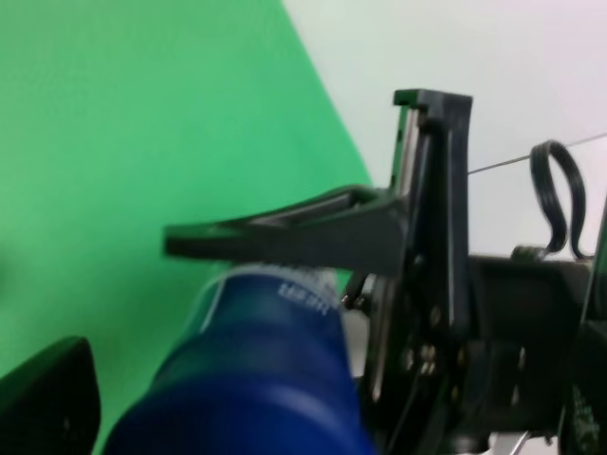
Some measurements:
Relative to the camera, the spot at pixel (147, 15) sits at a depth of 55.8 cm.
The distance from the spot at pixel (147, 15) to the spot at pixel (172, 317) is 28.8 cm.
The direct distance between the spot at pixel (24, 136) and the spot at pixel (592, 23) works out to 58.4 cm.
In the real scene, the spot at pixel (148, 358) and the spot at pixel (354, 98) are separated by 48.2 cm, point to point.
Along the camera's viewing axis, the spot at pixel (354, 98) is 80.9 cm out.
